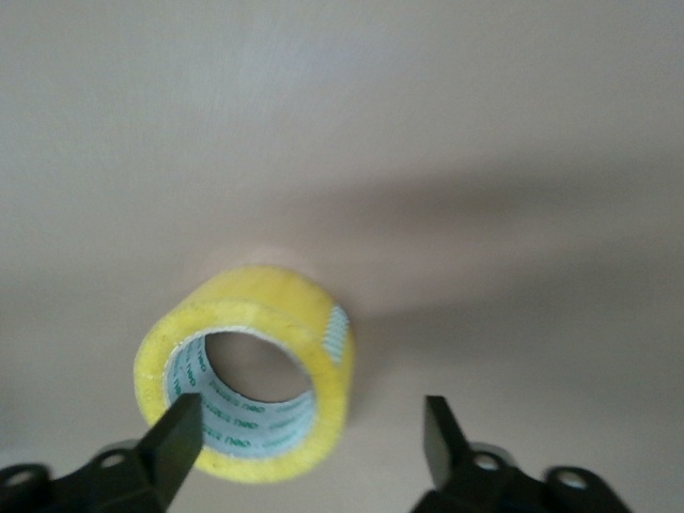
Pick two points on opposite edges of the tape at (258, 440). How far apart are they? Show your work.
True size ≈ 9.3 cm
Edges: (179, 303), (333, 447)
Size in pixels = √((333 − 179)² + (447 − 303)²) = 211 px
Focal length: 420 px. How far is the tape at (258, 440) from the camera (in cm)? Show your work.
Distance from the camera = focal length × true size ÷ size in pixels = 420 × 9.3 ÷ 211 = 18.5 cm
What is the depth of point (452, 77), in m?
0.196
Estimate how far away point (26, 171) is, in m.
0.227
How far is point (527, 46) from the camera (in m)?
0.189
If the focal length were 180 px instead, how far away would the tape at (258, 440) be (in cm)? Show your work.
Distance from the camera = focal length × true size ÷ size in pixels = 180 × 9.3 ÷ 211 = 7.9 cm
